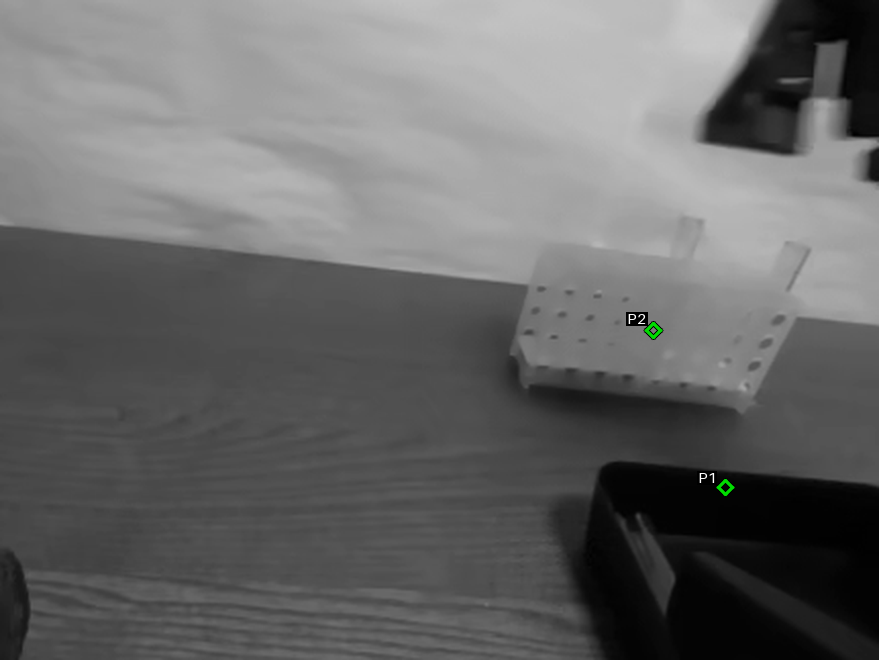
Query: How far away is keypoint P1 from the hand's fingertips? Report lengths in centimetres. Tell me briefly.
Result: 32.6 cm from the fingertips.
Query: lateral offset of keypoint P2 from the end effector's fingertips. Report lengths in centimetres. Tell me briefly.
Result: Best guess: 20.8 cm right.
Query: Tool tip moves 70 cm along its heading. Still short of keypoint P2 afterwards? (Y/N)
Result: N.
